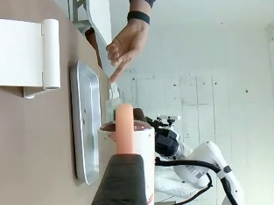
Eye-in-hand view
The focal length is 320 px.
**Question:** distance from camera to the lint roller near (x=121, y=203)?
**Answer:** The camera is 0.09 m from the lint roller near (x=121, y=203).

**Question:** Does the surface at (x=46, y=52) appear closer to the camera than the surface at (x=197, y=106) in this picture? Yes or no?
**Answer:** yes

**Question:** Distance from camera to the surface at (x=148, y=77): does it exceed 2 m? Yes or no?
**Answer:** yes

**Question:** how far away is the lint roller near (x=121, y=203) from the surface at (x=197, y=106)
**Answer:** ~4.21 m

**Question:** For this image, determine the depth of the surface at (x=263, y=71).
**Answer:** Looks like 4.07 m.

**Question:** Which of the surface at (x=4, y=118) and the surface at (x=256, y=112) is at the greater distance from the camera?
**Answer:** The surface at (x=256, y=112).

**Question:** Give me the direct distance from the surface at (x=263, y=71) to the surface at (x=46, y=52).
**Answer:** Somewhere around 4.07 m.

**Question:** Please tell me the depth of the surface at (x=69, y=23) as seen from the camera.
**Answer:** About 0.90 m from the camera.

